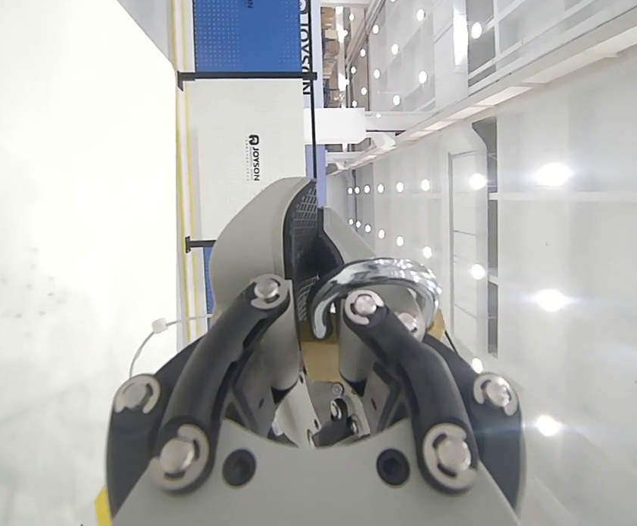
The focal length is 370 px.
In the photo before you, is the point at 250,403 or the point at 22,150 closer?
the point at 250,403

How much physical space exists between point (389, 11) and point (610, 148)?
4.87m

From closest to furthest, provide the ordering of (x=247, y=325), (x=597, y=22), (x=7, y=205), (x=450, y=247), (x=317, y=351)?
(x=247, y=325) → (x=317, y=351) → (x=7, y=205) → (x=597, y=22) → (x=450, y=247)

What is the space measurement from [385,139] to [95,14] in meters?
6.95

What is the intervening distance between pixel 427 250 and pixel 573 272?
2.71 meters

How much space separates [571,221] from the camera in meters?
4.09

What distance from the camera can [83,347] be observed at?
0.40 m

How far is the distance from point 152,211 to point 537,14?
5148 millimetres

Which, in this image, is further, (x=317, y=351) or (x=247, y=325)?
(x=317, y=351)

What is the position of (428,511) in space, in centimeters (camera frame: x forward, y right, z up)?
(5.9, 1.7, -3.8)

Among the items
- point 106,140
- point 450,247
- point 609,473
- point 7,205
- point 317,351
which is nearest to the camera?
point 317,351

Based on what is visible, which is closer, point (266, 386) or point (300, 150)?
point (266, 386)

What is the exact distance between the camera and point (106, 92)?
15.85 inches

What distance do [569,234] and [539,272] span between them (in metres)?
0.63

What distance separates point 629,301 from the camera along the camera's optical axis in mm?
3654

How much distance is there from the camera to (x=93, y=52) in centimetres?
36.7

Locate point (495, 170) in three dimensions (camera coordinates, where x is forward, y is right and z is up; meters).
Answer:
(5.121, 2.582, 1.331)

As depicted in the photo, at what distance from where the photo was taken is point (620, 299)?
372.2cm

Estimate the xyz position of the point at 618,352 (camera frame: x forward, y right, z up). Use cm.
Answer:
(379.6, 317.0, -95.7)

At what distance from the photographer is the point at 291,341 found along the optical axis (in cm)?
10.0

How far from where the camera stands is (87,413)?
416 mm

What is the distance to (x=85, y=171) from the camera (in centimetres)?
37.4
